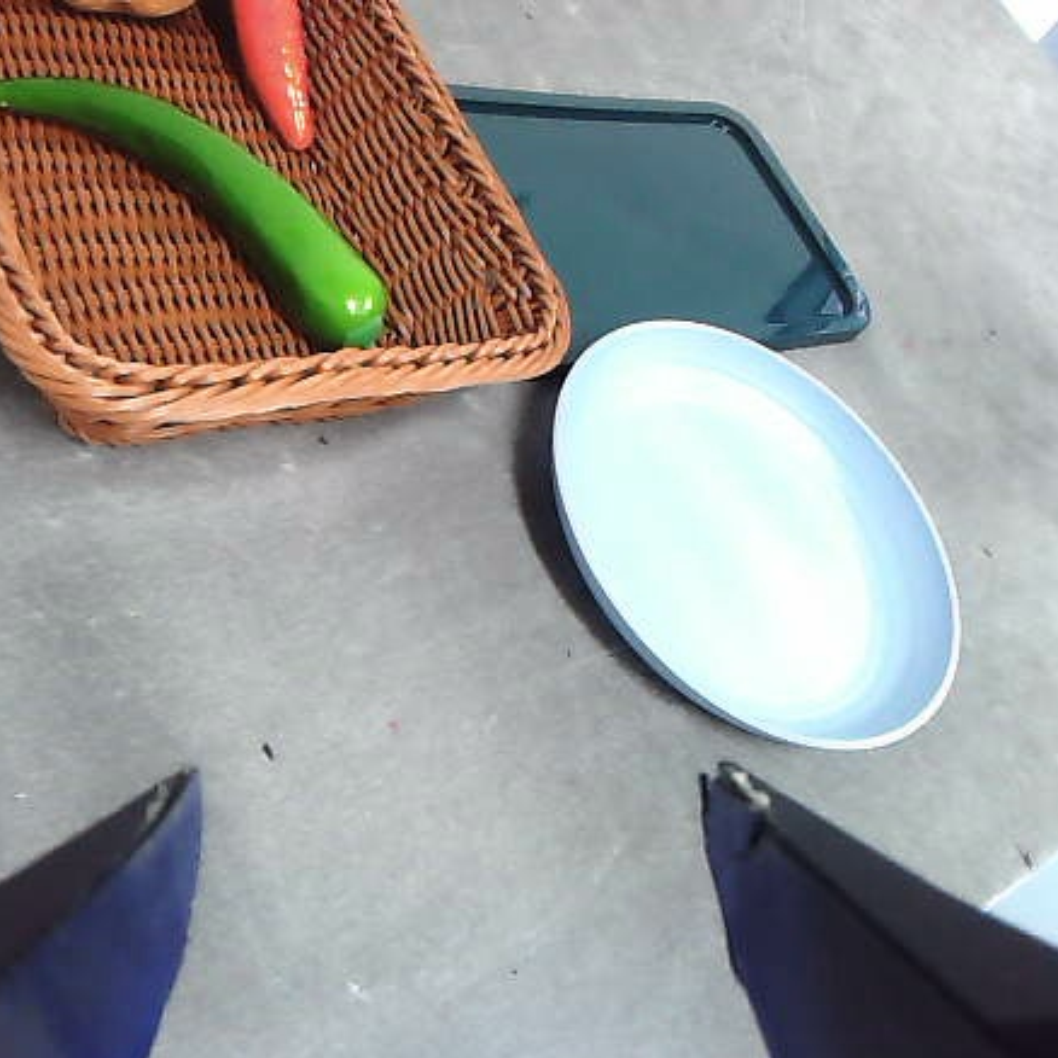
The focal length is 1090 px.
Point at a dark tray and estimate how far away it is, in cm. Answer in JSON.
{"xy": [658, 206], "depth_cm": 55.2}
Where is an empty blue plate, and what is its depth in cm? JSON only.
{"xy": [754, 537], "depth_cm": 46.7}
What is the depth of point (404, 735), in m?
0.347
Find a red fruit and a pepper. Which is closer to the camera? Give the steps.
Red fruit: pixel (276, 61), depth ≈ 42.7 cm
Pepper: pixel (204, 175), depth ≈ 37.8 cm
Comparison: 37.8 < 42.7
Closer: pepper
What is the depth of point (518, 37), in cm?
57.4
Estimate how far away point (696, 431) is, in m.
0.483
